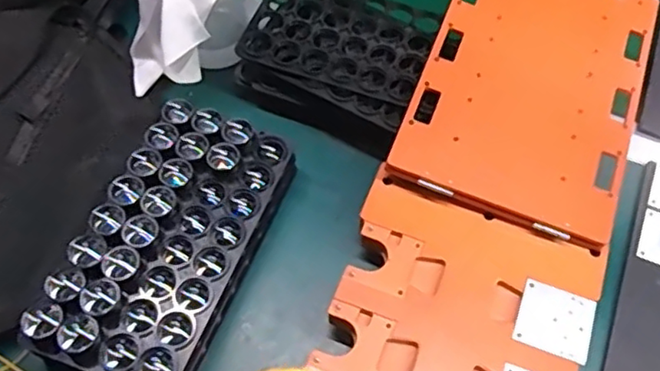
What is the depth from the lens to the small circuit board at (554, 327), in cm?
39.9
